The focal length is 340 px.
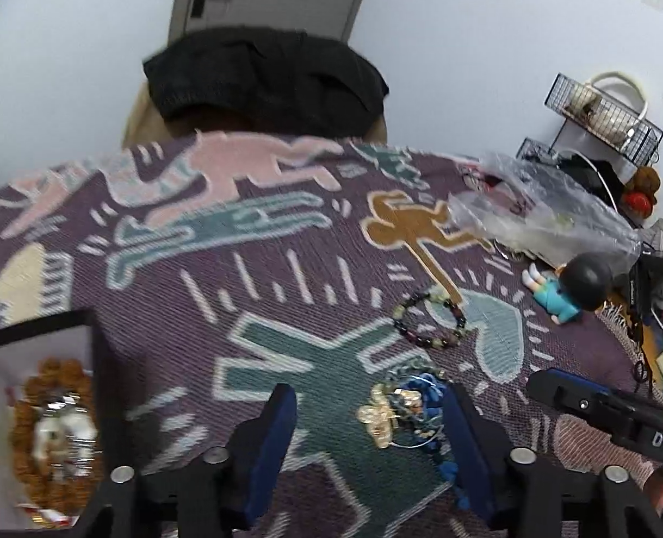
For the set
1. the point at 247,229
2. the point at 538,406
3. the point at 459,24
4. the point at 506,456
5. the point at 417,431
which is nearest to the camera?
the point at 506,456

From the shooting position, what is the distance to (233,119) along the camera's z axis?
0.541m

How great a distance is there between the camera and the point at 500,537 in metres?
0.142

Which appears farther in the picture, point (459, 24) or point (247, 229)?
point (459, 24)

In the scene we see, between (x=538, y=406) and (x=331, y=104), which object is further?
(x=331, y=104)

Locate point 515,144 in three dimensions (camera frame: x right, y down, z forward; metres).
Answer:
(0.526, -0.381, 0.830)

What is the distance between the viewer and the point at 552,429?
0.674 feet

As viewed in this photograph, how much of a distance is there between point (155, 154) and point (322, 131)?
1.027 feet

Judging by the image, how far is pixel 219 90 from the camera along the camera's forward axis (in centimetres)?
48.8

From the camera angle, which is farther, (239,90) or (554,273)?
(239,90)

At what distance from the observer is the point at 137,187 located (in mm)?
333

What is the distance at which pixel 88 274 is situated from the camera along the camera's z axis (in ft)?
0.761

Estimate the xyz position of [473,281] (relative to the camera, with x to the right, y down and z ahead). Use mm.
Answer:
(149, 11, 330)

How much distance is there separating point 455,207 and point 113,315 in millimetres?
361

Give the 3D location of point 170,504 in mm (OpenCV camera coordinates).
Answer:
(-42, 56, 61)

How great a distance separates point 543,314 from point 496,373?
0.128 m

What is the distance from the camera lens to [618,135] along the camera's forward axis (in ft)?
1.571

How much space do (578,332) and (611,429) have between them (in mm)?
250

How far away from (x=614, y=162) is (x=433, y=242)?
25.31 inches

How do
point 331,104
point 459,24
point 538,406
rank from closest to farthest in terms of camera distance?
1. point 538,406
2. point 331,104
3. point 459,24

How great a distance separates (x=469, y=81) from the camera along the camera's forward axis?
0.919 m

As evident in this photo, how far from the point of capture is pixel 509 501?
0.056 meters
